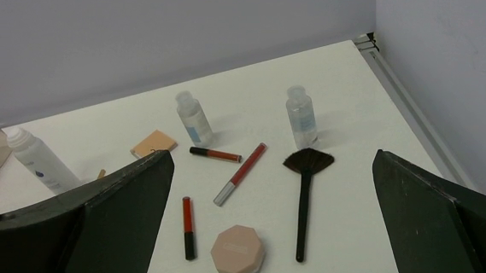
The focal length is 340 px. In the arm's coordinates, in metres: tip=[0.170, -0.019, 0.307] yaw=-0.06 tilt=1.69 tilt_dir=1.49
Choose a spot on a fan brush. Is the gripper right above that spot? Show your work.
Fan brush: at (303, 197)
Where the gripper would land: below the image
Error right in the image ≈ -0.020 m
Error up in the image ≈ 0.181 m
Image right, in the arm's axes = (cos(yaw), sin(yaw)) = (cos(-0.06), sin(-0.06)) = (0.998, -0.060)
Image up, in the arm's axes = (-sin(yaw), cos(yaw)) = (0.060, 0.998)
Move = error right · image right + error up · image up = -0.020 · (0.998, -0.060) + 0.181 · (0.060, 0.998) = (-0.009, 0.182) m
Goal = tip + move = (0.170, -0.019) + (-0.009, 0.182) = (0.161, 0.163) m
Length of the move = √((-0.009)² + 0.182²) = 0.182 m
Lined up (within 0.02 m)? 0.182 ≥ 0.02, so no
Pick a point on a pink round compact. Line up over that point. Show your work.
Pink round compact: at (238, 251)
Where the gripper would land: below the image
Error right in the image ≈ -0.104 m
Error up in the image ≈ 0.100 m
Image right, in the arm's axes = (cos(yaw), sin(yaw)) = (cos(-0.06), sin(-0.06)) = (0.998, -0.060)
Image up, in the arm's axes = (-sin(yaw), cos(yaw)) = (0.060, 0.998)
Move = error right · image right + error up · image up = -0.104 · (0.998, -0.060) + 0.100 · (0.060, 0.998) = (-0.098, 0.106) m
Goal = tip + move = (0.170, -0.019) + (-0.098, 0.106) = (0.072, 0.087) m
Length of the move = √((-0.098)² + 0.106²) = 0.144 m
Lined up already (within 0.02 m)? 0.144 ≥ 0.02, so no
